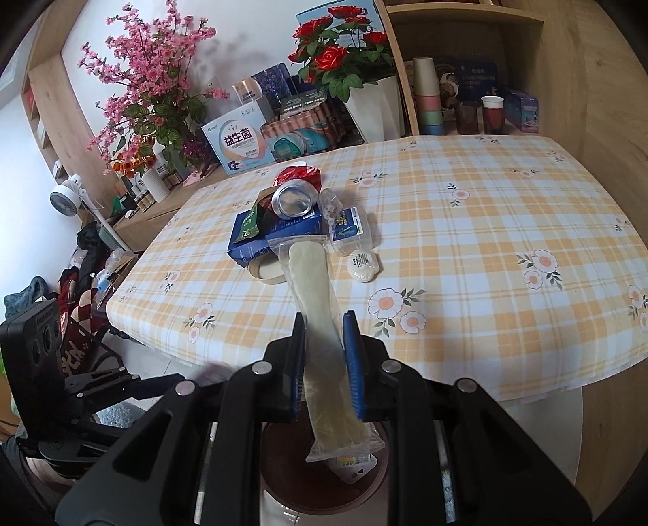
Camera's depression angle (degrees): 42
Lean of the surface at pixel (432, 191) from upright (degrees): 90
